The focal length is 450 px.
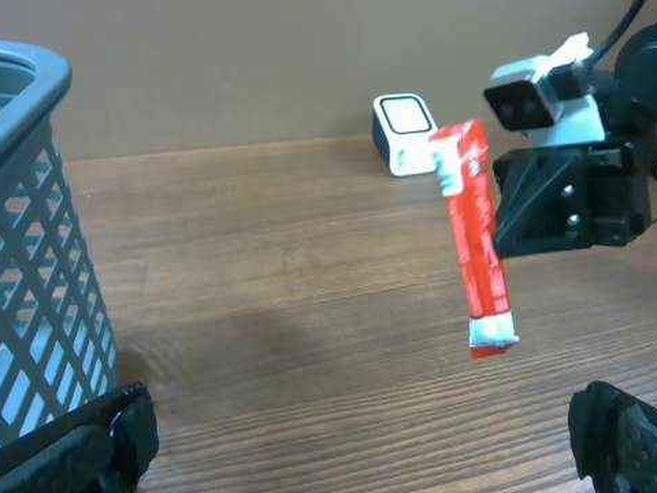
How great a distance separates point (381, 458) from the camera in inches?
14.52

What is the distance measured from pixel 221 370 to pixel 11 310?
22.4 centimetres

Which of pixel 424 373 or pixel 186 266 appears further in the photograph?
pixel 186 266

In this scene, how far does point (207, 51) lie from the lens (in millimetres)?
670

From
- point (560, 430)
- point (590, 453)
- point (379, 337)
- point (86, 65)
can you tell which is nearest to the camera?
point (590, 453)

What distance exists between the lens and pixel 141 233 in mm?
596

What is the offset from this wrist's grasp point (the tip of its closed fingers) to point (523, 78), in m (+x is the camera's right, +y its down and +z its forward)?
(0.114, -0.139, 0.172)

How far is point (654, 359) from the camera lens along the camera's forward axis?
43.3 cm

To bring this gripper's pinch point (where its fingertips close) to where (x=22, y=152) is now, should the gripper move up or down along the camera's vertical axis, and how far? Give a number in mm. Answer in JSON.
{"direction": "up", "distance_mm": 83}

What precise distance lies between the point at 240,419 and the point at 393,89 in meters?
0.593

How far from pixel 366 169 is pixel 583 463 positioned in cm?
64.7

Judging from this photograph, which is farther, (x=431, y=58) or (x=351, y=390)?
(x=431, y=58)

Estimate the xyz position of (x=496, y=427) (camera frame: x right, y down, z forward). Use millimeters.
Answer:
(151, 163, 385)

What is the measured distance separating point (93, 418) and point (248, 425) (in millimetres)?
339

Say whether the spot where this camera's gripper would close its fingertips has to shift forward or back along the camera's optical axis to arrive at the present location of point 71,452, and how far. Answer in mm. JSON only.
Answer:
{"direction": "back", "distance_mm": 20}

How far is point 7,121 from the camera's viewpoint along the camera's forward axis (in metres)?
0.222

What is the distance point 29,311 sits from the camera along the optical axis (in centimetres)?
27.6

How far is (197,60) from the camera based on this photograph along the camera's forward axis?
67.6 cm

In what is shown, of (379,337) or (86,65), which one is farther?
(86,65)

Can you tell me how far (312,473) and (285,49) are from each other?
587 mm

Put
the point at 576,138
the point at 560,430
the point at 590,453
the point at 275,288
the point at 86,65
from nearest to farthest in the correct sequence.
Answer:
the point at 590,453, the point at 576,138, the point at 560,430, the point at 275,288, the point at 86,65

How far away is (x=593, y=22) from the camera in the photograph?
0.755 metres

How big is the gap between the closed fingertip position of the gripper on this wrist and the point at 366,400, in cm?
33.3

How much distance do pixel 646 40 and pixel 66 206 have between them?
15.96 inches

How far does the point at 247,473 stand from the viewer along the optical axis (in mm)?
364

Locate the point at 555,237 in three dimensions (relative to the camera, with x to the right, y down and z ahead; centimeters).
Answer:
(15.0, -0.6, 28.0)

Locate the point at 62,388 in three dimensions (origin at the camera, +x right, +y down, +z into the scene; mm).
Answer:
(-167, 89, 295)
